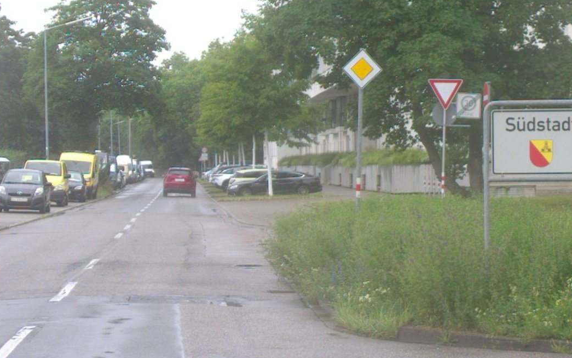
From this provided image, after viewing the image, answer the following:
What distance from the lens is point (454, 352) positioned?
645 inches

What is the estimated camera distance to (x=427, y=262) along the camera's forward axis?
16.5 meters

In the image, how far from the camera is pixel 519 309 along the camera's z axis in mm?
16147

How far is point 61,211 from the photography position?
61293 mm

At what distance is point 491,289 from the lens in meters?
16.7

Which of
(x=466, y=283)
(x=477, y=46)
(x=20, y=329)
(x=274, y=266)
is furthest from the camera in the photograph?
(x=477, y=46)

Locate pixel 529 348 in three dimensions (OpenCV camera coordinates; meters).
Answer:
(2.00, 1.38, 15.51)

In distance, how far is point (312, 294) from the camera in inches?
896

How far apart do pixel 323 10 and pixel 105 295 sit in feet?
110

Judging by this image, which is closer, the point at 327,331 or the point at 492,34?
the point at 327,331

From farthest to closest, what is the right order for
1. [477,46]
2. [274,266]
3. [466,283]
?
[477,46]
[274,266]
[466,283]

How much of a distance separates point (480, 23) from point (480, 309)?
3860 centimetres

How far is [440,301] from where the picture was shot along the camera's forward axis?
16.5 m

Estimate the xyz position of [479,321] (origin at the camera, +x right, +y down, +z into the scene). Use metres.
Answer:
(1.67, 1.22, 16.30)

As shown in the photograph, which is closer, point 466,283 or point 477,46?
point 466,283

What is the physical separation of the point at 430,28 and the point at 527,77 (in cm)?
399

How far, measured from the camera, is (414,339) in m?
16.7

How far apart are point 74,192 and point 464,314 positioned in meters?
60.2

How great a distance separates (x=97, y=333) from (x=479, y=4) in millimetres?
40594

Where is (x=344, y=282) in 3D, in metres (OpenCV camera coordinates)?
(0.61, 1.08, 19.84)

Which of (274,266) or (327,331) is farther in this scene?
(274,266)

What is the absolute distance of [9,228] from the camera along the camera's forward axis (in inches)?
1810

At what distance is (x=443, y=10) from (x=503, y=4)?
8.01 ft
